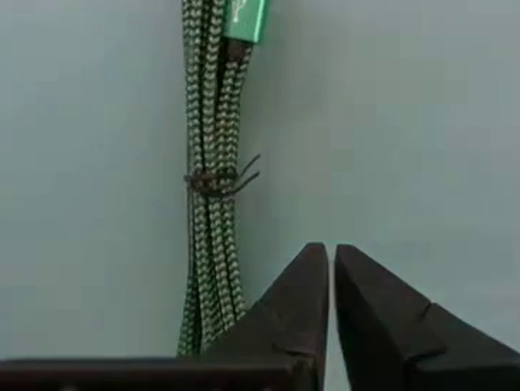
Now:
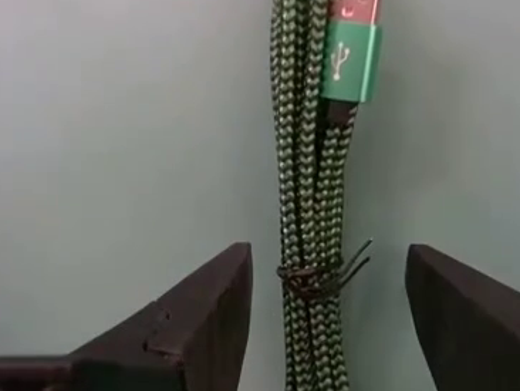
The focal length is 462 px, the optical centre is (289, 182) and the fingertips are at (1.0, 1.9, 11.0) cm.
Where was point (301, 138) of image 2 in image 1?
[206, 67]
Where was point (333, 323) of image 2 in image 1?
[228, 220]
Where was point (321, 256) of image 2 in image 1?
[220, 166]
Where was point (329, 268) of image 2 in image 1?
[226, 176]
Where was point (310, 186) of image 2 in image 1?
[212, 107]
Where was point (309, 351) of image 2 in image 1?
[207, 241]
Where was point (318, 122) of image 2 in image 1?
[220, 56]
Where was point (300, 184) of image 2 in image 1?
[204, 104]
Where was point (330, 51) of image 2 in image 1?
out of view
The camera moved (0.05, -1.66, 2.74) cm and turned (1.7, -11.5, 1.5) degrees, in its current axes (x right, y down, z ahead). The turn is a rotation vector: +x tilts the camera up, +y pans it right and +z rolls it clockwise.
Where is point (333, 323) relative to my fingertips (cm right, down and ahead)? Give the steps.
Same point in image 1: (228, 220)
Lens distortion: small
Corrected for the turn = (228, 220) rotated by (-1.7, 11.5, -1.5) degrees = (322, 234)
Disparity in y = 234 - 323 = -89 px
Pixels from centre = 234 - 182 = 52 px
Depth = (focal length · move down - pixels from centre · move ahead) / disparity = (462 · (-1.66) - 52 · 2.74) / (-89) = (-766.92 - 142.48) / (-89) = -909.4 / (-89) = 10.2 cm
Right of the camera = (x - centre x) · depth / focal length = (333 - 289) · 10.2 / 462 = 1.0 cm
Down from the camera = (y - centre y) · depth / focal length = (323 - 182) · 10.2 / 462 = 3.1 cm
Offset = (right, down, depth) - fingertips = (1.0, 3.1, 10.2) - (1.0, 1.9, 11.0) = (0.0, 1.2, -0.8) cm
Would closing now pinch that exact spot? yes
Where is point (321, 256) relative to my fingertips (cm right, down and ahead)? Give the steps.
Same point in image 1: (220, 166)
Lens distortion: small
Corrected for the turn = (220, 166) rotated by (-1.7, 11.5, -1.5) degrees = (313, 180)
Disparity in y = 180 - 256 = -76 px
Pixels from centre = 180 - 182 = -2 px
Depth = (focal length · move down - pixels from centre · move ahead) / disparity = (462 · (-1.66) - (-2) · 2.74) / (-76) = (-766.92 - (-5.48)) / (-76) = -761.44 / (-76) = 10.0 cm
Right of the camera = (x - centre x) · depth / focal length = (321 - 289) · 10.0 / 462 = 0.7 cm
Down from the camera = (y - centre y) · depth / focal length = (256 - 182) · 10.0 / 462 = 1.6 cm
Offset = (right, down, depth) - fingertips = (0.7, 1.6, 10.0) - (1.0, 1.9, 11.0) = (-0.3, -0.3, -1.0) cm
Would closing now pinch that exact spot? yes
